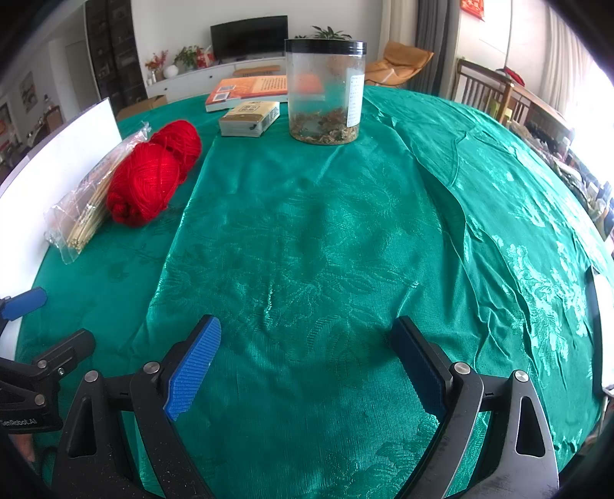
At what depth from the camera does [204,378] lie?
101mm

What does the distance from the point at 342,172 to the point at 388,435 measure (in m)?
0.199

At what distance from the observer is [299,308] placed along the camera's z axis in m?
0.125

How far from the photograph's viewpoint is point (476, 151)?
259 mm

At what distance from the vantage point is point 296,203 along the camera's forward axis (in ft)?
0.580

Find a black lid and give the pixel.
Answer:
(326, 47)

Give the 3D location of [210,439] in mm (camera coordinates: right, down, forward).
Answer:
(-44, 88, 81)

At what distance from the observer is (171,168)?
16.5 cm

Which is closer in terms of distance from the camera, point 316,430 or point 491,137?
point 316,430

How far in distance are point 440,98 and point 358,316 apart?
650 millimetres

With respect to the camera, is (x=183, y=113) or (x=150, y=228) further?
(x=183, y=113)

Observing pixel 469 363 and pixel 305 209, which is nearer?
pixel 469 363

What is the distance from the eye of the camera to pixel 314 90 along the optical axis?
19.1cm

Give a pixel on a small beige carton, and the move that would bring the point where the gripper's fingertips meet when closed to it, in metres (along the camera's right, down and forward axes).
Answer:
[250, 118], offset (-0.065, -0.196, 0.112)

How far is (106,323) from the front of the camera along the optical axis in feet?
0.374

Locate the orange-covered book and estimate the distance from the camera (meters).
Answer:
[250,90], 0.339 meters

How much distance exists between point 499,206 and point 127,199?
338 millimetres

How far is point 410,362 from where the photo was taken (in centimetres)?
8.6

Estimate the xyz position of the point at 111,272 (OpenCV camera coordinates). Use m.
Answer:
(-0.150, 0.014, 0.139)

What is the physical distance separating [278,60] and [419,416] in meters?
2.876
